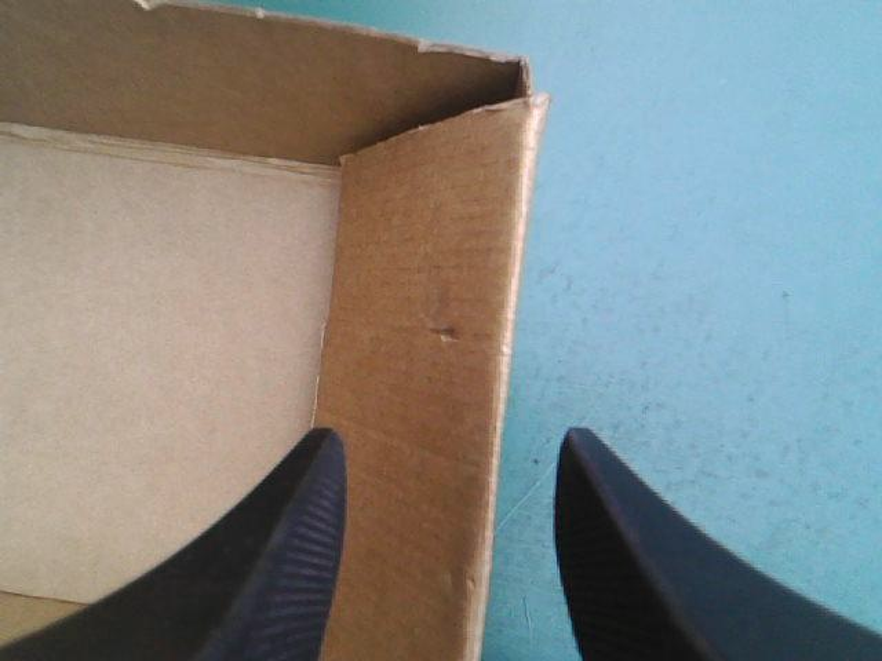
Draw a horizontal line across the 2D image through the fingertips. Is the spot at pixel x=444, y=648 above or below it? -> Below.
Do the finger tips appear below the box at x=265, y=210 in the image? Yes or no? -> Yes.
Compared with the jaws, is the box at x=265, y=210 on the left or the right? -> Left.
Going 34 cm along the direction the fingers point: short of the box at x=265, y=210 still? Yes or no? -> No.
